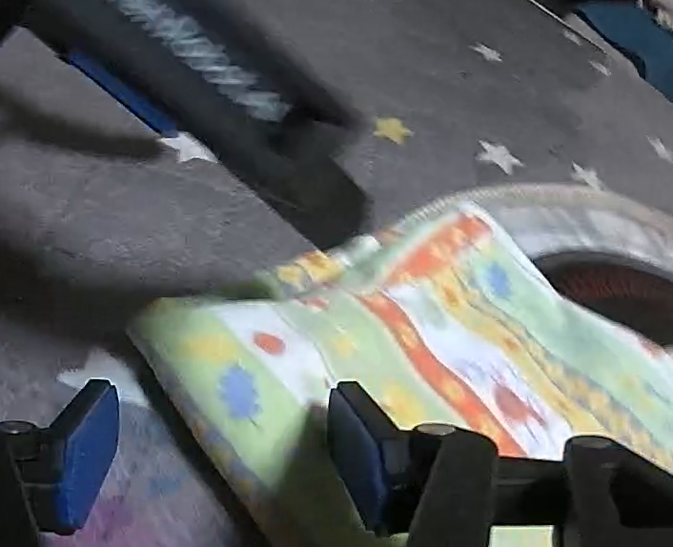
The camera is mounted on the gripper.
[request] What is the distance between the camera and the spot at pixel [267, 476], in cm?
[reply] 16.3
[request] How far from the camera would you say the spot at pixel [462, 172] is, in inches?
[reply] 12.7
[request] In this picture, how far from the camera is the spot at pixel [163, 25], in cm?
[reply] 11.2
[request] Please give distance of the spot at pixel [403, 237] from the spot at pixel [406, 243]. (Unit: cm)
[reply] 0.4
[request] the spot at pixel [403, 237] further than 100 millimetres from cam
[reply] Yes
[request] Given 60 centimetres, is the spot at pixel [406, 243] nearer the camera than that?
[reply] Yes
